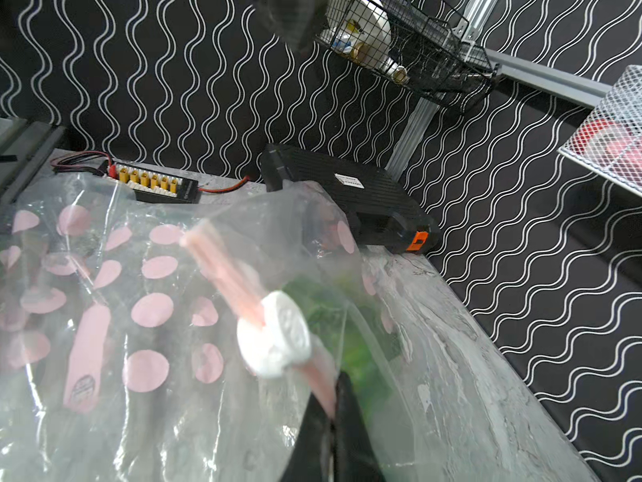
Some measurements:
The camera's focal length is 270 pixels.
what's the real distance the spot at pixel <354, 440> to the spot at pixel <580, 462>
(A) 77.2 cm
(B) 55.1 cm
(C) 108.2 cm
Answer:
B
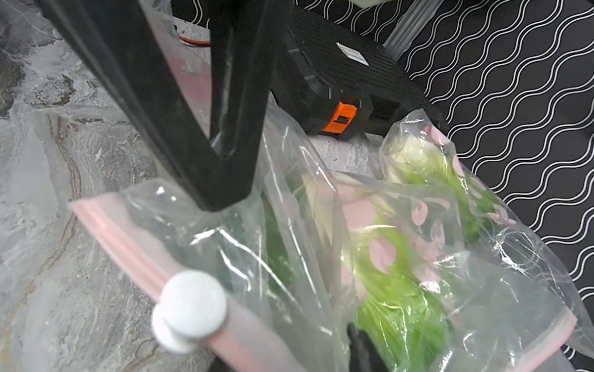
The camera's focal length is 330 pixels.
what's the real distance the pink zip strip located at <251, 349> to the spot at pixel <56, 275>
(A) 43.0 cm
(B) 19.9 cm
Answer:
B
